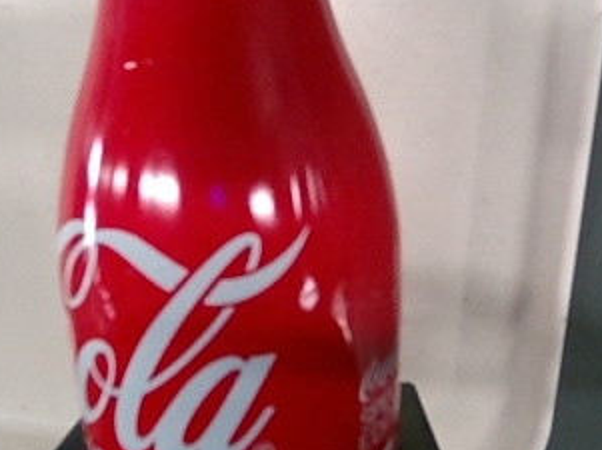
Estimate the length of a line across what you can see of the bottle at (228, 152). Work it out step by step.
Real size ≈ 4.2 cm
Opposite edges: (67, 155), (383, 151)
Size in the image = sqrt((383 - 67)^2 + (155 - 151)^2) = 316 px
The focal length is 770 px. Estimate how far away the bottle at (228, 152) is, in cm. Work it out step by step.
Depth = focal length * real size / size in the image = 770 * 4.2 / 316 = 10.2 cm
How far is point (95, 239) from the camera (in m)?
0.098
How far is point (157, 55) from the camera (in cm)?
9.4
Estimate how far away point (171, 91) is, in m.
0.094
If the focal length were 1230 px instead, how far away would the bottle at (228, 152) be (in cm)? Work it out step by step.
Depth = focal length * real size / size in the image = 1230 * 4.2 / 316 = 16.3 cm
